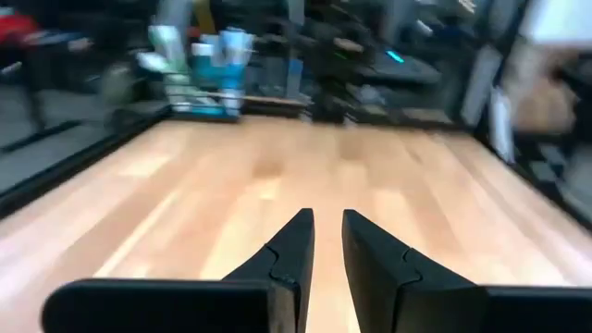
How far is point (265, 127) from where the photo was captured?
656 mm

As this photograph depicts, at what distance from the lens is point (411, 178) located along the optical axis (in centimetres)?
49.5

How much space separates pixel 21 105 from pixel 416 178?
385.5 centimetres

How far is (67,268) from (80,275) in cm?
1.7

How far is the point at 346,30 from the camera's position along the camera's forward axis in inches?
21.02

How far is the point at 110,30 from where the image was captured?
1.94 m

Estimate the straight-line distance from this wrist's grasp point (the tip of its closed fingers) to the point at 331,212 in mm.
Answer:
285

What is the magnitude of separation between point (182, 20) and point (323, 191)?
0.49m

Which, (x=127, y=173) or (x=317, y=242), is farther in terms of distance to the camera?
(x=127, y=173)

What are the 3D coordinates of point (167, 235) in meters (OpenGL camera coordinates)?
(-0.142, -0.072, -0.324)

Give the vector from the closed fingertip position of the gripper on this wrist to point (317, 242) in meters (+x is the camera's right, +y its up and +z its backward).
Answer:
(0.011, -0.063, -0.225)

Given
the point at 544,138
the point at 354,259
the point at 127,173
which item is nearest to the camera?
the point at 354,259

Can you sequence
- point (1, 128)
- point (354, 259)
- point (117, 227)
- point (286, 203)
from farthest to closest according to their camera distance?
1. point (1, 128)
2. point (286, 203)
3. point (117, 227)
4. point (354, 259)

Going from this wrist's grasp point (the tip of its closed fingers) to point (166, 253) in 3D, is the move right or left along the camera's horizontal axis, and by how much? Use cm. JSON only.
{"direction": "left", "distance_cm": 14.4}

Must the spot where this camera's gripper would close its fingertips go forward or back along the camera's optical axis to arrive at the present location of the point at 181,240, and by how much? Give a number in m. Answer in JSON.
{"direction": "forward", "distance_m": 0.211}

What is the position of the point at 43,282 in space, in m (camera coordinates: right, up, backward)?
(-0.222, -0.098, -0.257)

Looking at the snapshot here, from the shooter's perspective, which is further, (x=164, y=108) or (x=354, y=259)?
(x=164, y=108)

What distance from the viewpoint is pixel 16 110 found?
2.80 m

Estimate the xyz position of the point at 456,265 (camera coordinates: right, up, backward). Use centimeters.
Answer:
(17.0, -10.4, -32.1)

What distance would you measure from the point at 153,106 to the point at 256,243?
45.8 centimetres

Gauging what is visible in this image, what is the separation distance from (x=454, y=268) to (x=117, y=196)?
407 mm

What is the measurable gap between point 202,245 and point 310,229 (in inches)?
10.20

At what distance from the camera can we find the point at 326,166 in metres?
0.51

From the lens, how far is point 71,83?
3529mm

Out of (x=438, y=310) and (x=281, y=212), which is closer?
(x=438, y=310)

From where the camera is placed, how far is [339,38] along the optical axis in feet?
1.77

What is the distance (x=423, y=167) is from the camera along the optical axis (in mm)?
537
